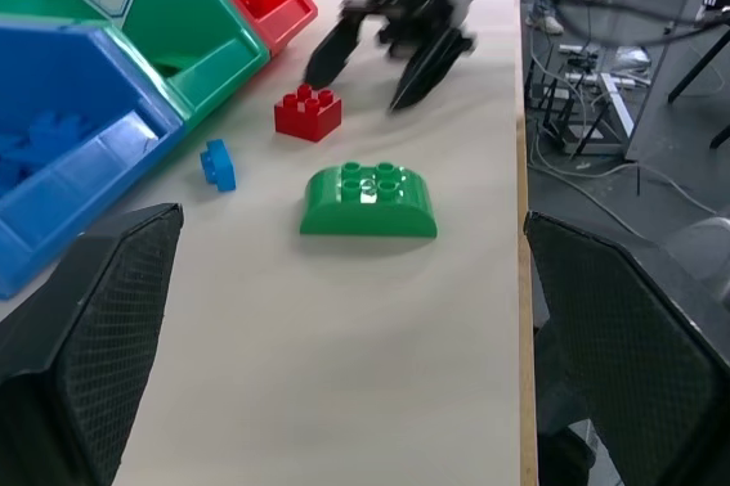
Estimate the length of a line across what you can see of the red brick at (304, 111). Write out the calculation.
Physical size ≈ 4.3 cm
Edge pixels: (274, 105), (340, 119)
Size in pixels = sqrt((340 - 274)^2 + (119 - 105)^2) = 67 px
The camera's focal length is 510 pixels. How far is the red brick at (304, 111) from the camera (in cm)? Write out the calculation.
Distance = focal length * physical size / size in pixels = 510 * 4.3 / 67 = 32.7 cm
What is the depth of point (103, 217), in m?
0.25
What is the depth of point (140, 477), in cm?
14.3
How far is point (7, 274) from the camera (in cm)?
17.4
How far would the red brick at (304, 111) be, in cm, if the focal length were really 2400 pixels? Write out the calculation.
Distance = focal length * physical size / size in pixels = 2400 * 4.3 / 67 = 154.0 cm
